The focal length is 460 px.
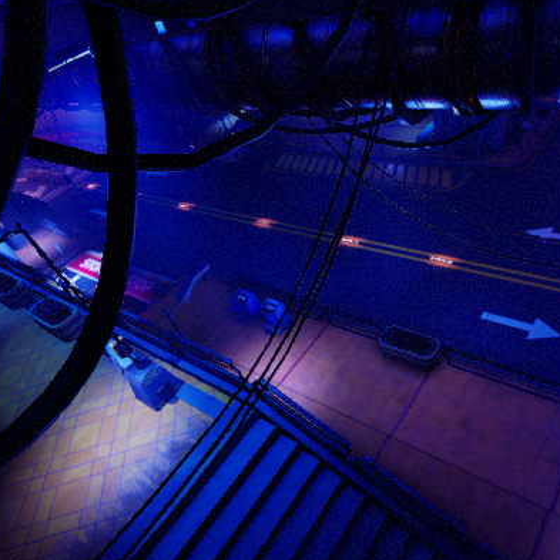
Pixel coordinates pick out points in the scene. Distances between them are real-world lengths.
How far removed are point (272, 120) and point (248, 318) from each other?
16.8 metres

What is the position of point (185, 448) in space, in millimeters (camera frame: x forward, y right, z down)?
(11537, -2321, 4280)

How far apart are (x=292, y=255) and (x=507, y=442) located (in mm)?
14269

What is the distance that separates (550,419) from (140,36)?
580 inches

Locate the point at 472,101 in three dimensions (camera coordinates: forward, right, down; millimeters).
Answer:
(6529, 2801, -2552)

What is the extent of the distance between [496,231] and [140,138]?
109ft

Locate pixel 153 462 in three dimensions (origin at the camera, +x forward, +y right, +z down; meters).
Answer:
(11.54, -3.13, 4.62)

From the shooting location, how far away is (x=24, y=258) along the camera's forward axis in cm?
3339

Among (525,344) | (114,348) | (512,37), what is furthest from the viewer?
(525,344)

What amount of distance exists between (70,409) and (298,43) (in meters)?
11.9

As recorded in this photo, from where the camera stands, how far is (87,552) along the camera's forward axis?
33.7 feet

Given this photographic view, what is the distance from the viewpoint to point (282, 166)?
3263 centimetres

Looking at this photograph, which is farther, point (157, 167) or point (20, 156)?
point (157, 167)

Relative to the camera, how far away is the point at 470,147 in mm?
26008

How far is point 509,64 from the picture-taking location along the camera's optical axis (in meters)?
5.86

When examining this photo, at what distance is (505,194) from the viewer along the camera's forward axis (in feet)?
73.7

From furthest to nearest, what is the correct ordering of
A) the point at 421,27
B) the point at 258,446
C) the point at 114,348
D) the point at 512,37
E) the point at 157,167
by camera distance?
the point at 114,348
the point at 258,446
the point at 421,27
the point at 512,37
the point at 157,167

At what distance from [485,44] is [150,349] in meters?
11.9

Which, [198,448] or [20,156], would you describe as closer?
[20,156]

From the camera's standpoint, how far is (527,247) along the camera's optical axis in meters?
19.2

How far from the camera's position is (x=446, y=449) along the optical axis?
13.5 meters

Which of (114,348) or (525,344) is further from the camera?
(525,344)

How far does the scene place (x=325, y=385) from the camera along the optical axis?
55.5ft
